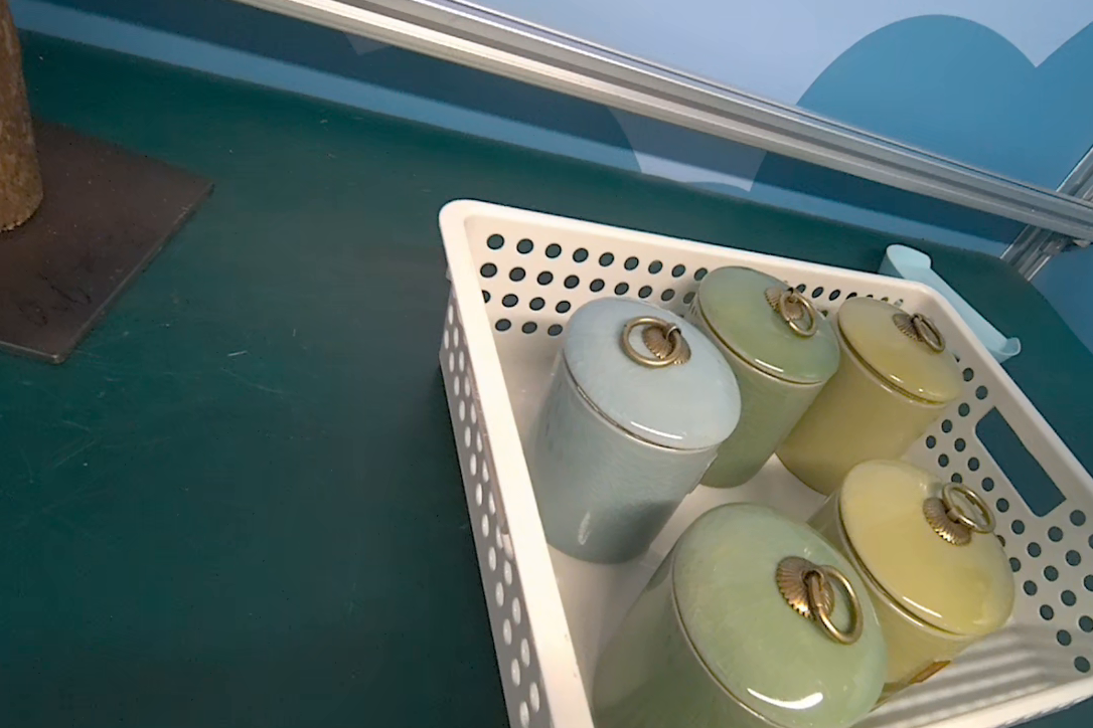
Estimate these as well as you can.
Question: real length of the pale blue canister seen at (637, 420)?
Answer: It measures roughly 4.1 inches.

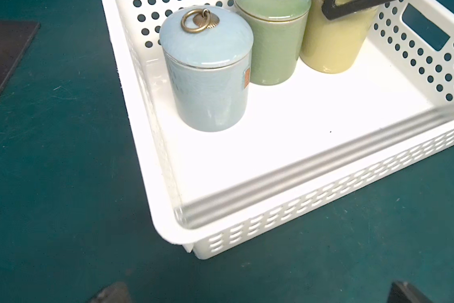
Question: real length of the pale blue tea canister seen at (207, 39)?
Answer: It measures roughly 4.2 inches.

